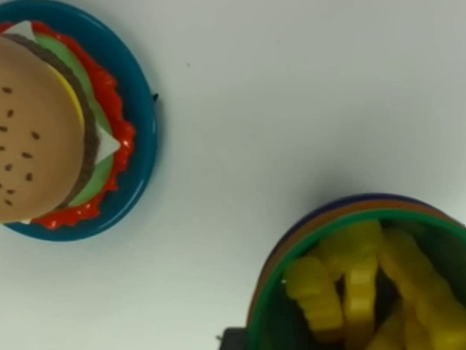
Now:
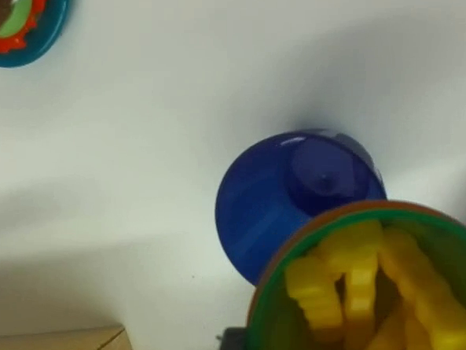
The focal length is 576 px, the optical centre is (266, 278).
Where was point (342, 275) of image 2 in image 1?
moved
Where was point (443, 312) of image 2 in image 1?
moved
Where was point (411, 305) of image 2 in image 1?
moved
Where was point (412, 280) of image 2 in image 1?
moved
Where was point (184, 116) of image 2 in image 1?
hidden
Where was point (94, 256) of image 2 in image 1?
out of view
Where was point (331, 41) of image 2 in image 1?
out of view
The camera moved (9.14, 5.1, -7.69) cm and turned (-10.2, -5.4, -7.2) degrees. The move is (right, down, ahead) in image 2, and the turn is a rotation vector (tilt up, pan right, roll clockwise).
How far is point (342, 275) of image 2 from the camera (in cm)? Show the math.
Match in image 1: it moved, so can't triangulate
Depth by eye: about 19.5 cm
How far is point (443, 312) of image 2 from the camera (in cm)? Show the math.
Match in image 1: it moved, so can't triangulate
Depth by eye: about 17.1 cm
